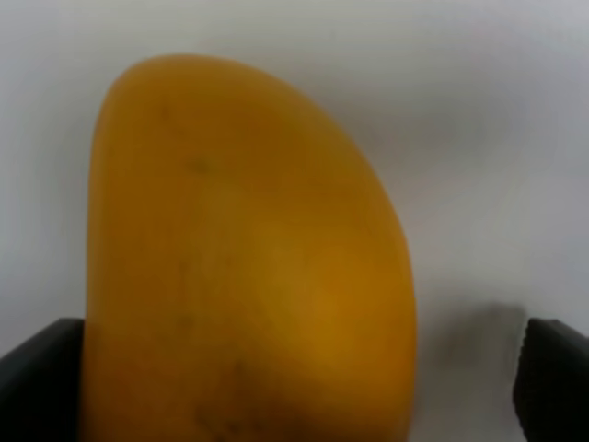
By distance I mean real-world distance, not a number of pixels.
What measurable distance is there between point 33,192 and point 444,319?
108 millimetres

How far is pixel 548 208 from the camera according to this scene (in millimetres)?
119

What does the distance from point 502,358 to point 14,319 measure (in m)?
0.133

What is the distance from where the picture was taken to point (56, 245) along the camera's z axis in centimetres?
14.9

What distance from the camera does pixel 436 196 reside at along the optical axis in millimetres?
123

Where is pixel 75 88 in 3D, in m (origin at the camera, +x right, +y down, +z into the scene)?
(-0.052, -0.032, 0.134)

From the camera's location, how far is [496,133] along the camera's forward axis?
0.116 meters

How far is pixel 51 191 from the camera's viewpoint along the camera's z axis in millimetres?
144

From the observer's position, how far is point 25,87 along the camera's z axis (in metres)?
0.136

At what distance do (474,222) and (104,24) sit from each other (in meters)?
0.095

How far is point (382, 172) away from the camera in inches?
4.90

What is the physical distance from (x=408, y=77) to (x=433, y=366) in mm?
71

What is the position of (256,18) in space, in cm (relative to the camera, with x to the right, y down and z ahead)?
(-0.8, -4.4, 12.0)

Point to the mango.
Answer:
(248, 257)

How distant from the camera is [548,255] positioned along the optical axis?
0.400 feet
